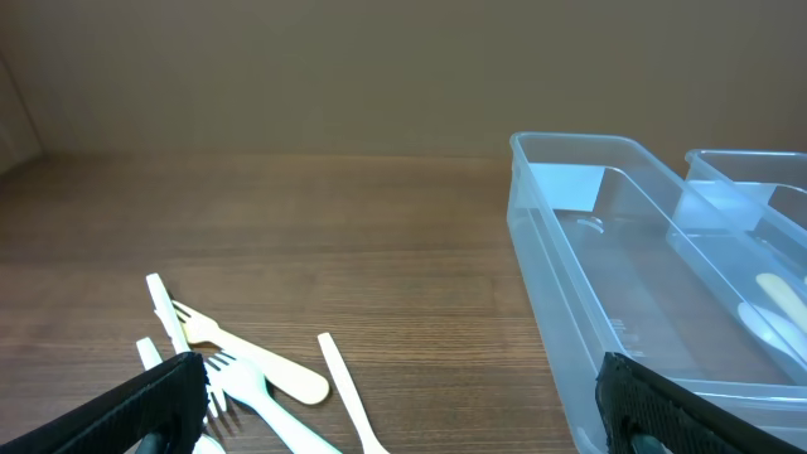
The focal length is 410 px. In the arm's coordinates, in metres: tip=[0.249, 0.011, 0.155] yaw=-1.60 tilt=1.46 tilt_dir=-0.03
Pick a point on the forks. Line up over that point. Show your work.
Forks: pixel (240, 366)
Going straight down, the gripper lands: below the picture
Gap right in the picture: about -0.108 m
Gap up in the picture: about 0.119 m
Picture right, in the arm's axes = (cos(yaw), sin(yaw)) = (cos(-1.60), sin(-1.60)) = (-0.029, -1.000)
Picture up, in the arm's axes = (-sin(yaw), cos(yaw)) = (1.000, -0.029)
Move = gap right * picture right + gap up * picture up = -0.108 * (-0.029, -1.000) + 0.119 * (1.000, -0.029) = (0.122, 0.105) m
Goal = tip + move = (0.249, 0.011) + (0.122, 0.105) = (0.371, 0.116) m
Length of the move = sqrt(0.122^2 + 0.105^2) = 0.161 m
Already lined up (within 0.02 m)? 0.161 >= 0.02, so no
